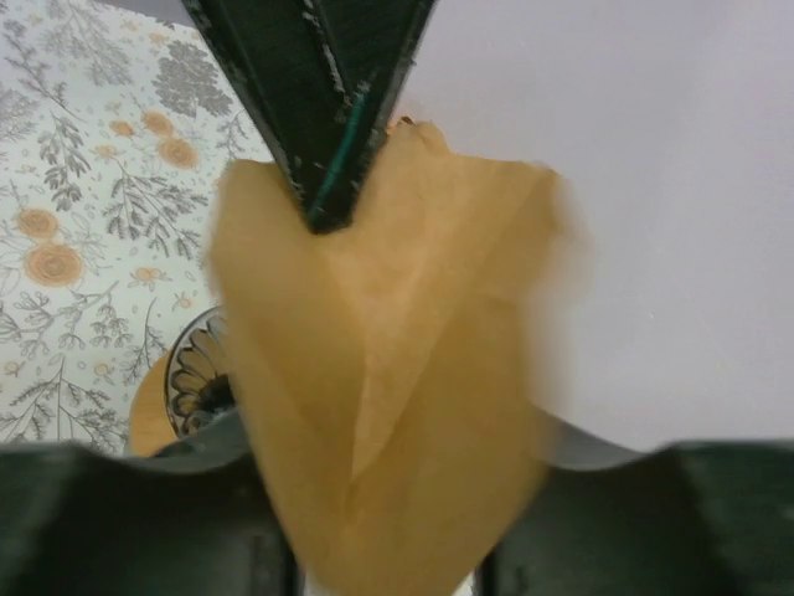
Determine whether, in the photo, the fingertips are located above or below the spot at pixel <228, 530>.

Above

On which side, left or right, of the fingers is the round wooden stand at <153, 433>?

Left

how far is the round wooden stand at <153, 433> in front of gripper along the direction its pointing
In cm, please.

Approximately 3 centimeters

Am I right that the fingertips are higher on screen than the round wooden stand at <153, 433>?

Yes

